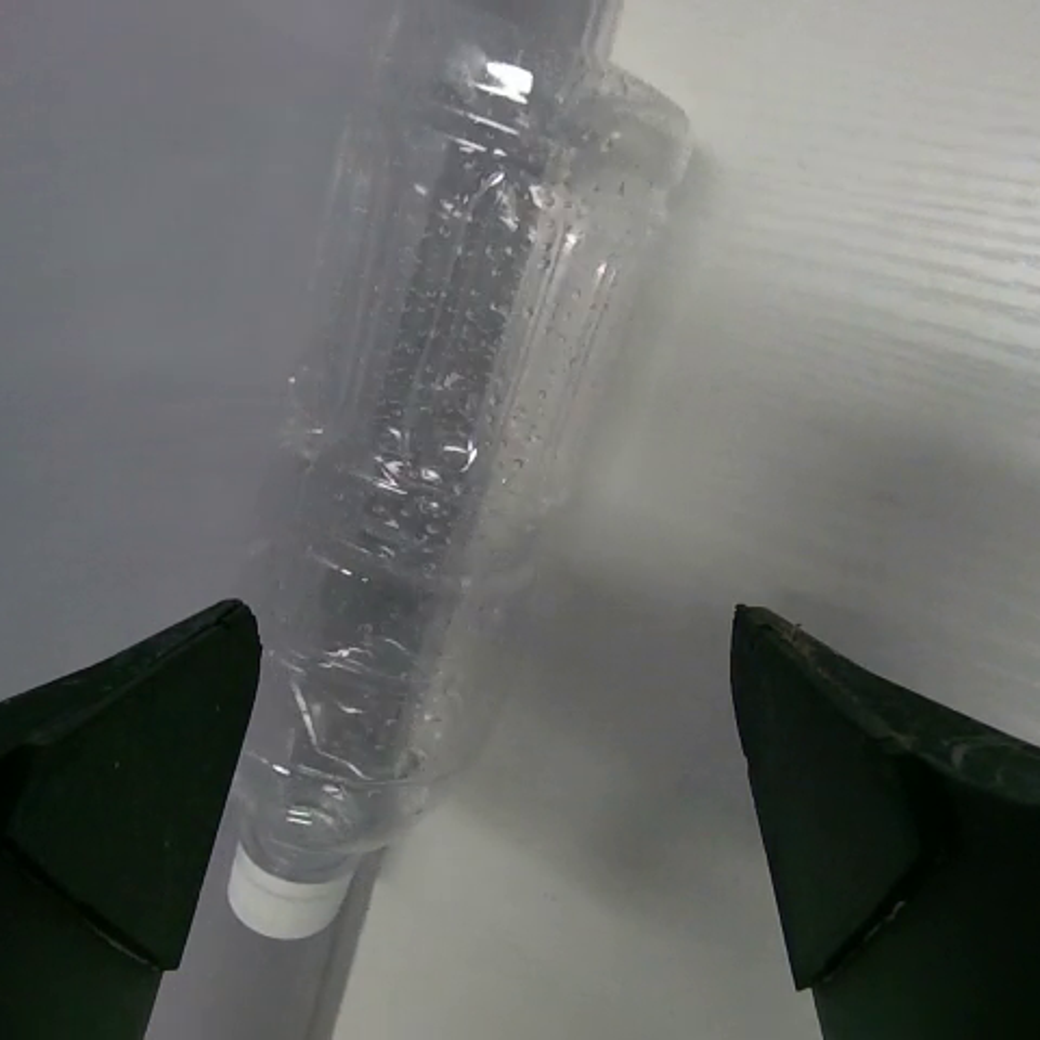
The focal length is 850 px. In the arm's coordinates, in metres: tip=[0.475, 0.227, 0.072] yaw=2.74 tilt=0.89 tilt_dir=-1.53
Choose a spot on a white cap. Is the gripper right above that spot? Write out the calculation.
White cap: at (280, 908)
Going straight down, the gripper lands at: (609, 580)
Gap right in the picture ~ -0.074 m
Gap up in the picture ~ -0.085 m
Picture right, in the arm's axes = (cos(yaw), sin(yaw)) = (cos(2.74), sin(2.74)) = (-0.920, 0.391)
Picture up, in the arm's axes = (-sin(yaw), cos(yaw)) = (-0.391, -0.920)
Move = gap right * picture right + gap up * picture up = -0.074 * (-0.920, 0.391) + (-0.085) * (-0.391, -0.920) = (0.101, 0.049) m
New position = tip + move = (0.475, 0.227) + (0.101, 0.049) = (0.576, 0.276) m
Distance to move = sqrt(0.101**2 + 0.049**2) = 0.112 m
Lined up (within 0.02 m)? 0.112 >= 0.02, so no
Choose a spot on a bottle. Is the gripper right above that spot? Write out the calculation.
Bottle: at (510, 167)
Going straight down, the gripper lands at: (609, 580)
Gap right in the picture ~ -0.022 m
Gap up in the picture ~ 0.094 m
Picture right, in the arm's axes = (cos(yaw), sin(yaw)) = (cos(2.74), sin(2.74)) = (-0.920, 0.391)
Picture up, in the arm's axes = (-sin(yaw), cos(yaw)) = (-0.391, -0.920)
Move = gap right * picture right + gap up * picture up = -0.022 * (-0.920, 0.391) + 0.094 * (-0.391, -0.920) = (-0.017, -0.095) m
New position = tip + move = (0.475, 0.227) + (-0.017, -0.095) = (0.458, 0.132) m
Distance to move = sqrt((-0.017)**2 + (-0.095)**2) = 0.097 m
Lined up (within 0.02 m)? 0.097 >= 0.02, so no
